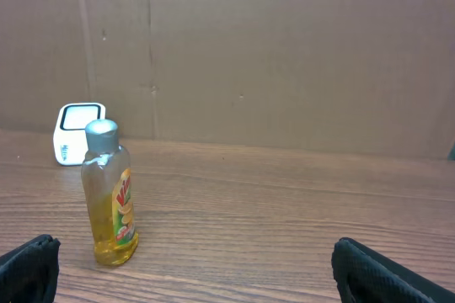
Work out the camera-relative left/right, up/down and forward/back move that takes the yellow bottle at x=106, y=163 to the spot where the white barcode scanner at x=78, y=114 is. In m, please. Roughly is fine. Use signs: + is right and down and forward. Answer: [-0.15, -0.09, 0.28]
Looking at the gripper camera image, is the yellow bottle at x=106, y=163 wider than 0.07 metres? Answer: No.
